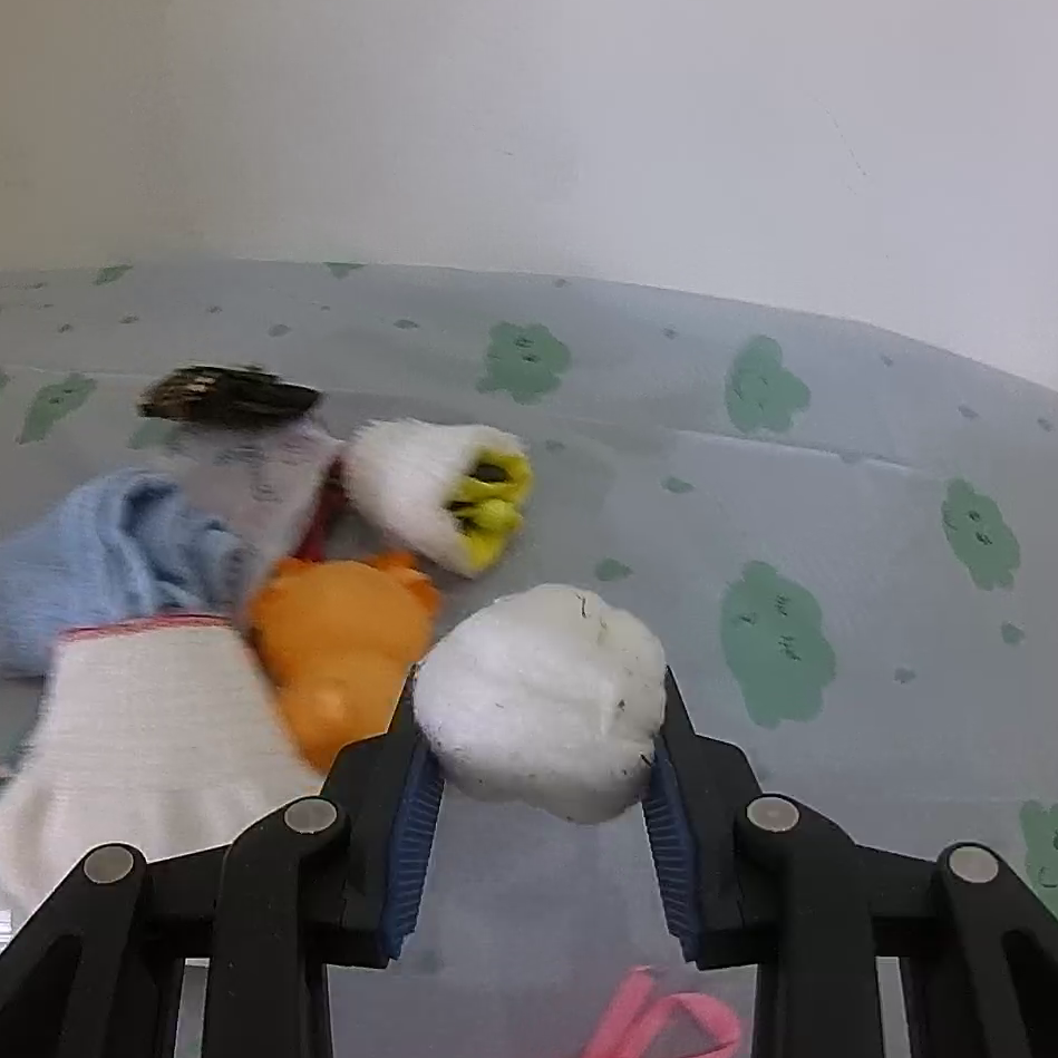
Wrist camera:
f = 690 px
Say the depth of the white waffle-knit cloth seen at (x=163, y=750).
Judging by eye, the white waffle-knit cloth seen at (x=163, y=750) is 124mm from the camera.
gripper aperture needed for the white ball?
The white ball is roughly 35mm across.
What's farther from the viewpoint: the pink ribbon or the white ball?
Out of the pink ribbon and the white ball, the one further from the camera is the pink ribbon.
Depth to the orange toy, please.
The orange toy sits 175mm from the camera.
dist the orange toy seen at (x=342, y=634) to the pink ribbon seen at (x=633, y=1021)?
The direct distance between the orange toy seen at (x=342, y=634) and the pink ribbon seen at (x=633, y=1021) works out to 126mm.
